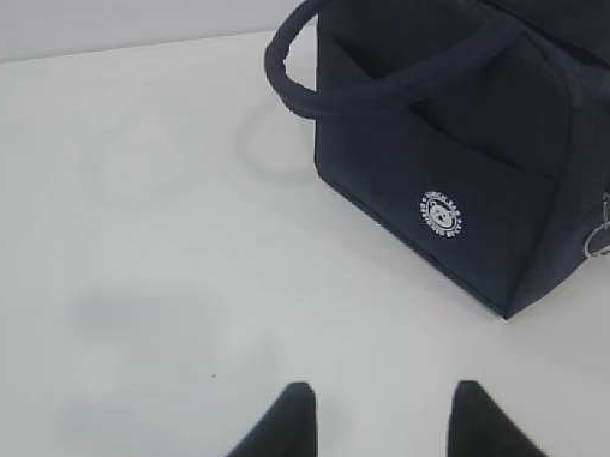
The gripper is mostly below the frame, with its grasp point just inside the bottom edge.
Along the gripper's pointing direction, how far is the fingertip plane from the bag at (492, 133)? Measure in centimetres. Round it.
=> 22 centimetres.
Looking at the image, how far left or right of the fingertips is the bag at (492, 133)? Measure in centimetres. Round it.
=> Right: 6 centimetres.
